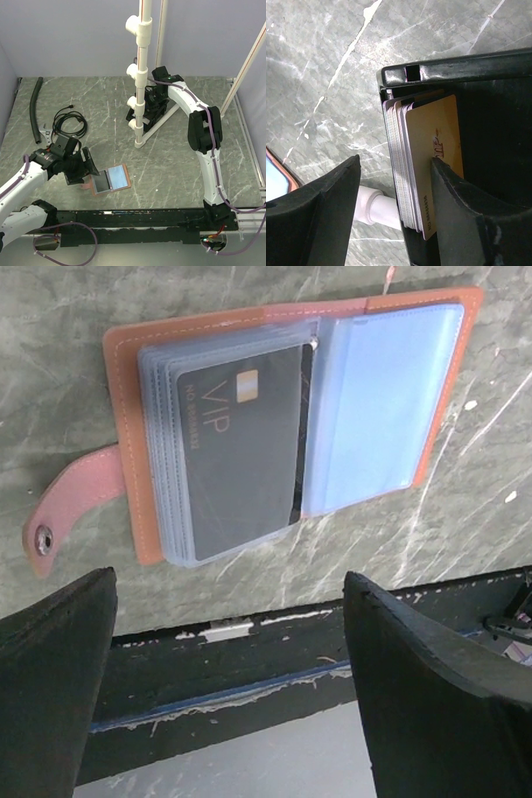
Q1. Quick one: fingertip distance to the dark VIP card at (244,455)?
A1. Around 2.5 in

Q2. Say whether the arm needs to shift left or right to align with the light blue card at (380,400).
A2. Right

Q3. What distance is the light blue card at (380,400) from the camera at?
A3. Around 8.6 in

